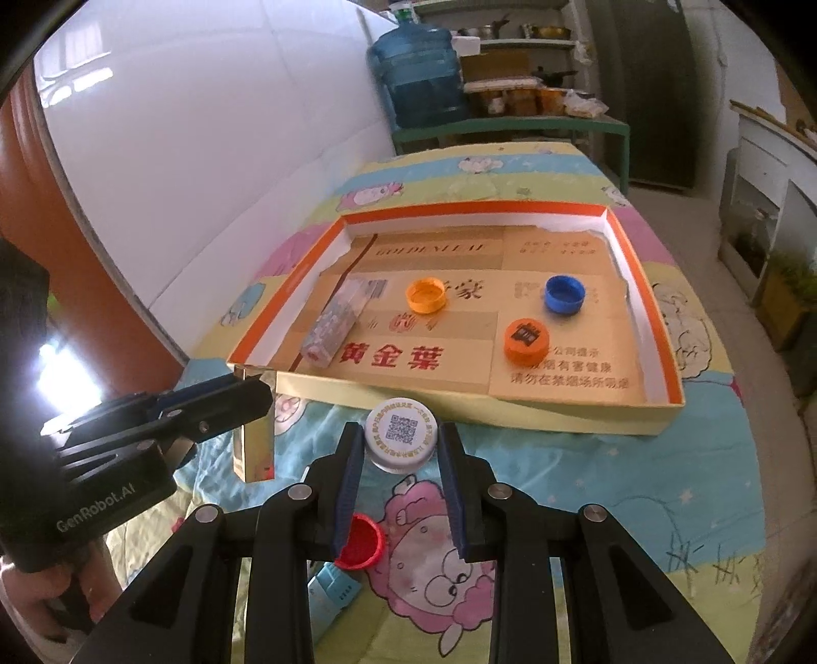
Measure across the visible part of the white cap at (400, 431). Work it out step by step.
Physical size ≈ 3.0 cm
Edges: (399, 397), (403, 472)
Apparent size = √((403 - 399)² + (472 - 397)²) = 75 px
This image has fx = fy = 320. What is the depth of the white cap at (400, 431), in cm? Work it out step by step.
Distance from the camera = focal length × physical size / apparent size = 320 × 3.0 / 75 = 12.8 cm
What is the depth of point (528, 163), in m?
0.442
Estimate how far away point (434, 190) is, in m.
0.416
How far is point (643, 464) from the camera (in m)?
0.125
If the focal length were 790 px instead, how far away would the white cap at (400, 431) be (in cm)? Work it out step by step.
Distance from the camera = focal length × physical size / apparent size = 790 × 3.0 / 75 = 31.6 cm
